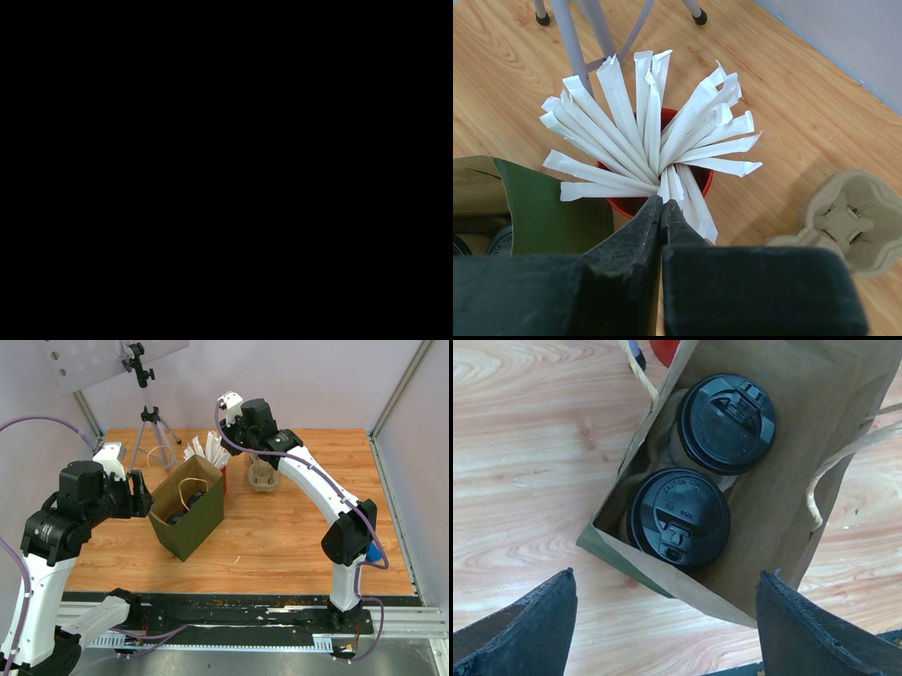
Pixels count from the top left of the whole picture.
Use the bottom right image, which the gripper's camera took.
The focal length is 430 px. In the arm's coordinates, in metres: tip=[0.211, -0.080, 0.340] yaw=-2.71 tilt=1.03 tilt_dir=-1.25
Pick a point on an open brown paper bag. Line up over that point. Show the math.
Open brown paper bag: at (828, 366)
Spot straight below the gripper: (610, 582)
Error right in the image ≈ 0.147 m
Error up in the image ≈ 0.164 m
Image right, in the arm's axes = (cos(yaw), sin(yaw)) = (cos(-2.71), sin(-2.71)) = (-0.908, -0.418)
Image up, in the arm's axes = (-sin(yaw), cos(yaw)) = (0.418, -0.908)
Move = error right × image right + error up × image up = 0.147 × (-0.908, -0.418) + 0.164 × (0.418, -0.908) = (-0.065, -0.210) m
Target = tip + move = (0.211, -0.080) + (-0.065, -0.210) = (0.146, -0.290) m
Distance to move = √((-0.065)² + (-0.210)²) = 0.220 m
Already lined up (within 0.02 m)? 0.220 ≥ 0.02, so no
